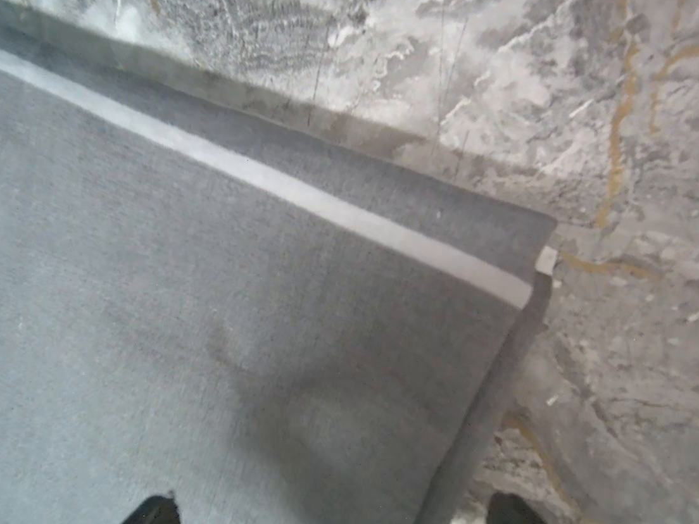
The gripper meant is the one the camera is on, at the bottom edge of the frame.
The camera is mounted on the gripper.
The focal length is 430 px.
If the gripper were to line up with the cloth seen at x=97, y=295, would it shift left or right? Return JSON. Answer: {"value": "left"}
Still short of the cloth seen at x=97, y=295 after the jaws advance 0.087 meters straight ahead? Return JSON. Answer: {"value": false}
